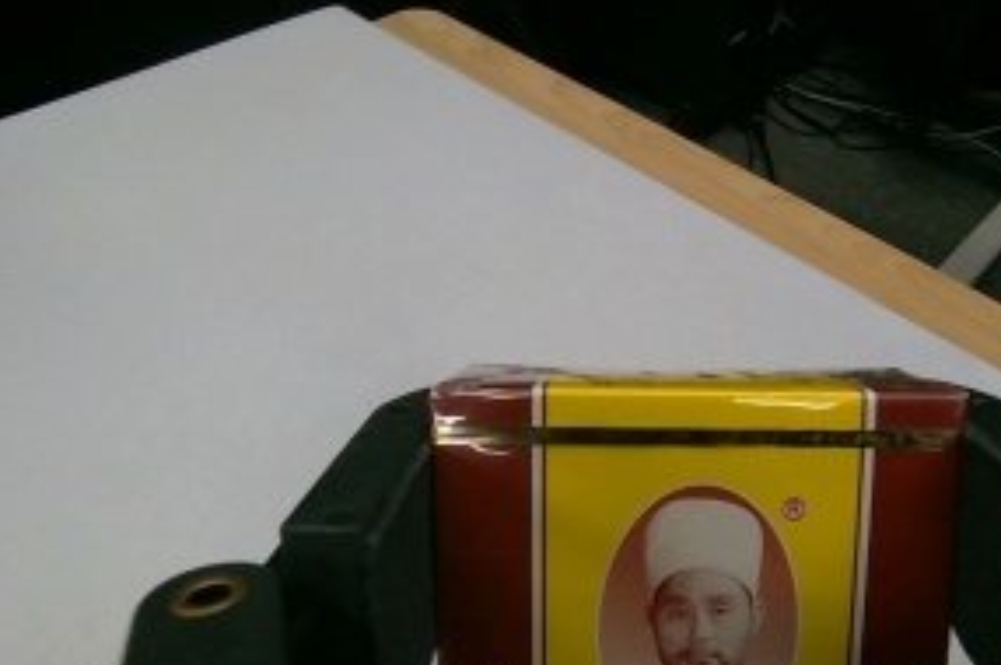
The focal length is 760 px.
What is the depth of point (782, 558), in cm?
8.3
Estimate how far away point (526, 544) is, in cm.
8.2
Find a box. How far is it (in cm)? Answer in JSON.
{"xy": [698, 519], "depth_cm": 8.3}
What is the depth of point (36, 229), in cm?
34.5
